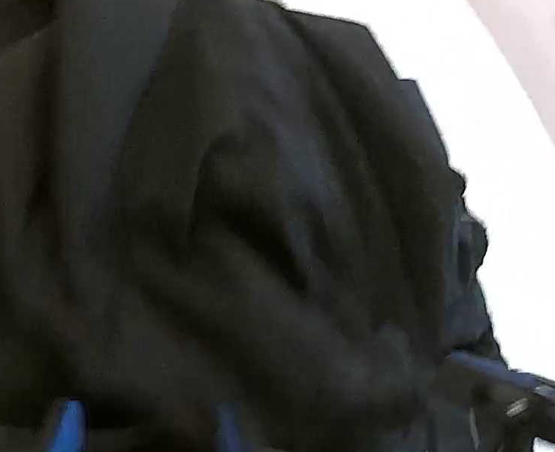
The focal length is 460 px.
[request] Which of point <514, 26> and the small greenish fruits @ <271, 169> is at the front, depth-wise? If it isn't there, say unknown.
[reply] unknown
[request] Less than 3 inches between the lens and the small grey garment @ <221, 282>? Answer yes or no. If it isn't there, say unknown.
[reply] unknown
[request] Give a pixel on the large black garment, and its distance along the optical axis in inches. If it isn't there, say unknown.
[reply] <88, 168>, 5.4 inches
